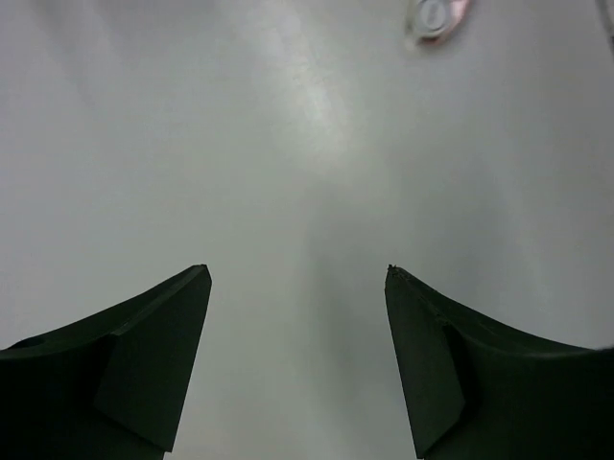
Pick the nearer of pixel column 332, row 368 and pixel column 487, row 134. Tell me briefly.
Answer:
Pixel column 487, row 134, I think.
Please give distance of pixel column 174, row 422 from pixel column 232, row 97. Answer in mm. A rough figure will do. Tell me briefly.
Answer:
The distance is about 242 mm.
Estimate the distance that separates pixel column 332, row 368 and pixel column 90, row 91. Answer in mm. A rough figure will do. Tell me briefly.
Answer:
Just about 311 mm.
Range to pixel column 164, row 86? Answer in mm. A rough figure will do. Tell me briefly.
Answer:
It's about 300 mm away.
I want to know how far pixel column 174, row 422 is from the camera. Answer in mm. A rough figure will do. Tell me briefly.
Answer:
That's 115 mm.
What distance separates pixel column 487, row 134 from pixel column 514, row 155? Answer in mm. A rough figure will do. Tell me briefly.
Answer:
24 mm or so.
